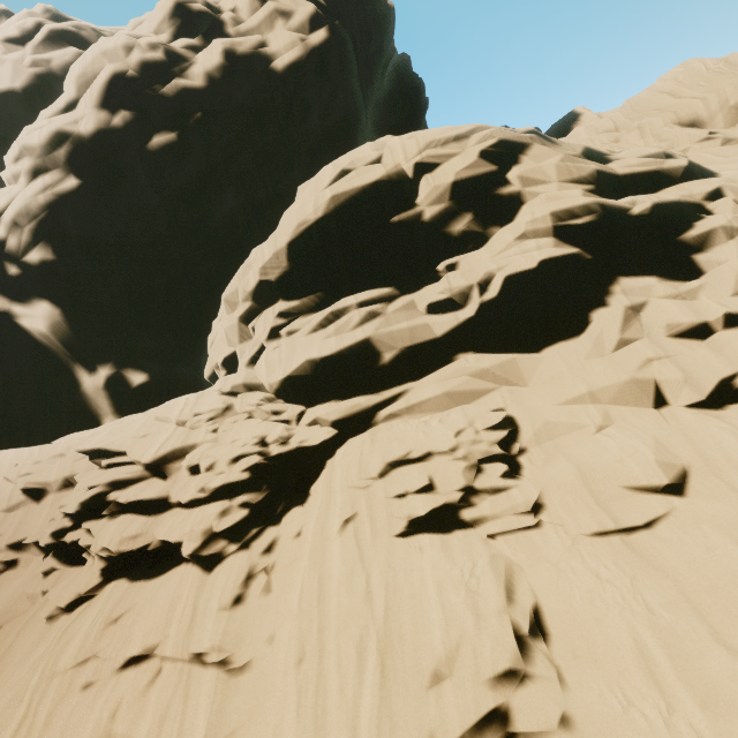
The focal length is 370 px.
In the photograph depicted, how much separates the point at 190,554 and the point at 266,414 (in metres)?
5.16

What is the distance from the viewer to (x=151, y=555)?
34.2 feet

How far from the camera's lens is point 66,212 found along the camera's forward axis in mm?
24703

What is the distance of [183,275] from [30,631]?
23459mm

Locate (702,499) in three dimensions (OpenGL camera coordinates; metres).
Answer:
(7.39, -2.90, -8.16)

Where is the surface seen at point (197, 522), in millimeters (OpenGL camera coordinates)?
(-4604, -4139, -9922)

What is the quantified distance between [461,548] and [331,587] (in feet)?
10.3

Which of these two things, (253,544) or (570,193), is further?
(570,193)

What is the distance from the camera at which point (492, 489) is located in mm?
9672

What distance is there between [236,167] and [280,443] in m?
23.8

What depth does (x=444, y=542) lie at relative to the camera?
883 centimetres

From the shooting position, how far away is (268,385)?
14.5 meters

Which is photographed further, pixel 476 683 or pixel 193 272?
pixel 193 272

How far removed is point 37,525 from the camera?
12.9 m

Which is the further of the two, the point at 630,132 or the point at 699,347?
the point at 630,132

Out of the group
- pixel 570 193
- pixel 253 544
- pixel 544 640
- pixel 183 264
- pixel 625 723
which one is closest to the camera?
pixel 625 723

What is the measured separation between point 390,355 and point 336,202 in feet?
21.7

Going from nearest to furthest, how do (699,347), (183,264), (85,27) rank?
(699,347) < (183,264) < (85,27)

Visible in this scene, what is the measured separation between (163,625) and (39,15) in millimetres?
59001

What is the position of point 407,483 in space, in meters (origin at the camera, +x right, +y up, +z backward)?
(1.04, -3.08, -9.91)

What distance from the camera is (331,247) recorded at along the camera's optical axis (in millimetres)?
14938

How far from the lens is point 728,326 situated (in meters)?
11.0

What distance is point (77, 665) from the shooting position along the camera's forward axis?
26.8 feet
